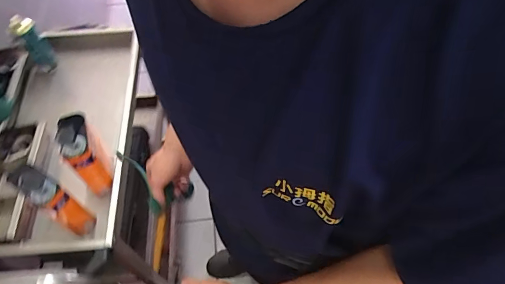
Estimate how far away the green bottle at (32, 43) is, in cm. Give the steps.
Edges: (14, 15), (52, 71)
Real span ≈ 19.5 cm
Apparent span = √((52 − 14)² + (71 − 15)²) = 68 px
Focal length ≈ 370 px
Distance = focal length × real span ÷ apparent span = 370 × 19.5 ÷ 68 = 106.1 cm
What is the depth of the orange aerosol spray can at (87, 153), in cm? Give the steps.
Edges: (61, 117), (109, 190)
Real span ≈ 20.1 cm
Apparent span = √((109 − 61)² + (190 − 117)²) = 87 px
Distance = focal length × real span ÷ apparent span = 370 × 20.1 ÷ 87 = 85.5 cm
